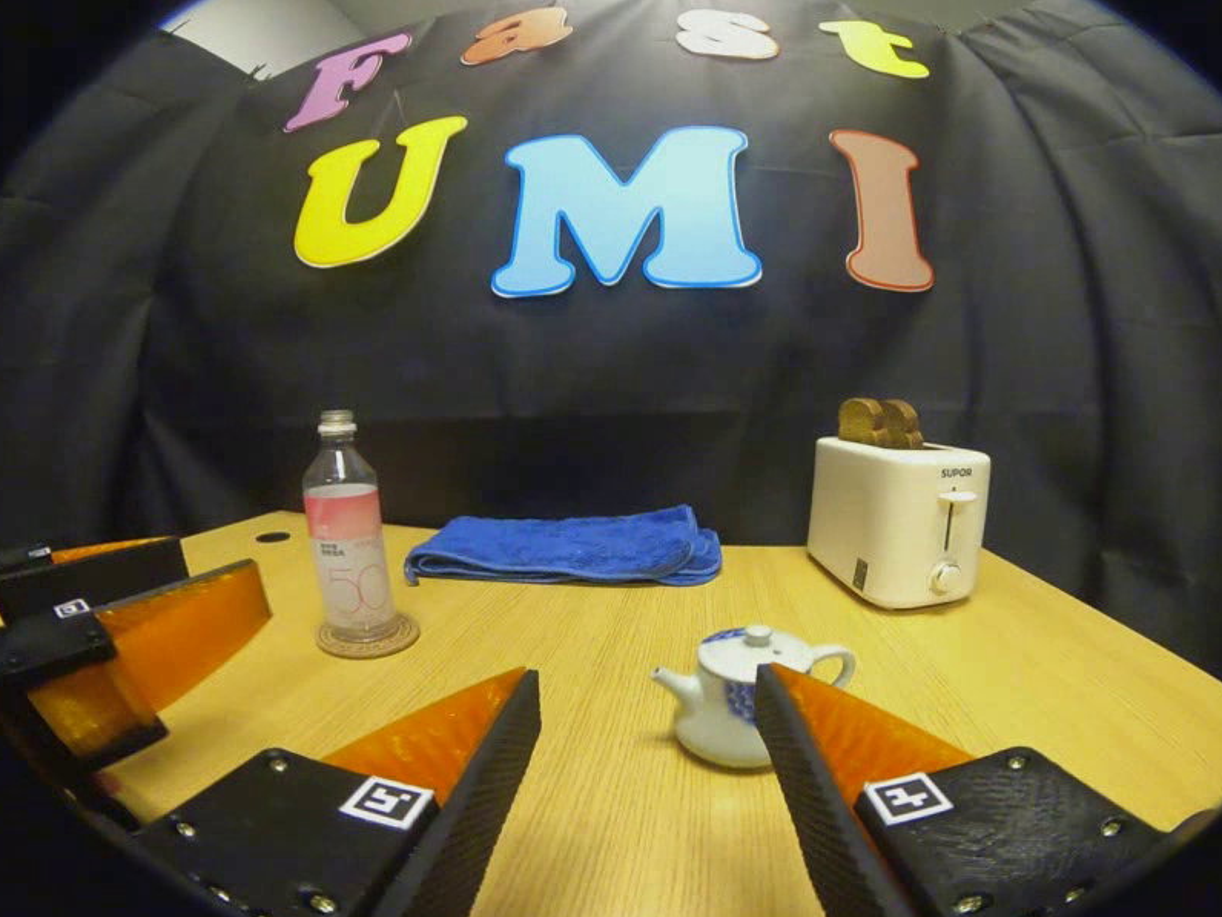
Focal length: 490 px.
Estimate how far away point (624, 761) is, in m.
0.220
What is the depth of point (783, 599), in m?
0.452
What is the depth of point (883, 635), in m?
0.355
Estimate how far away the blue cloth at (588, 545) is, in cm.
56.7
